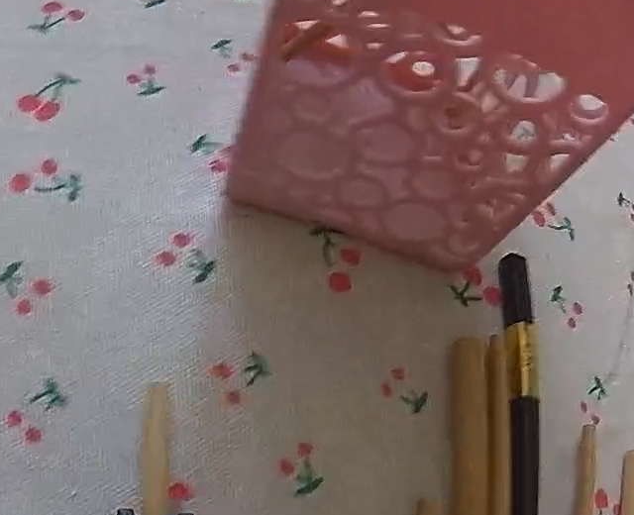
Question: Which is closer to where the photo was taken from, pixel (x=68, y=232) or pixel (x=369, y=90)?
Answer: Checking pixel (x=68, y=232) against pixel (x=369, y=90), the one with less depth is pixel (x=369, y=90).

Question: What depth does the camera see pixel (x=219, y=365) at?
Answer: In this image, the depth of pixel (x=219, y=365) is roughly 134 mm.

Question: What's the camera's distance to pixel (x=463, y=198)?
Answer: From where the picture was taken, pixel (x=463, y=198) is about 137 mm away.

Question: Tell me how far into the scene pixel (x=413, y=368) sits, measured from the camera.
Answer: In this image, the depth of pixel (x=413, y=368) is roughly 150 mm.

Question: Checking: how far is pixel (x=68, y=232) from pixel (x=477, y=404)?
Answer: Pixel (x=477, y=404) lies at a distance from pixel (x=68, y=232) of about 108 mm.

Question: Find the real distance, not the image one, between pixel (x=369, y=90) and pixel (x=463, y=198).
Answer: The distance from pixel (x=369, y=90) to pixel (x=463, y=198) is 36 mm.

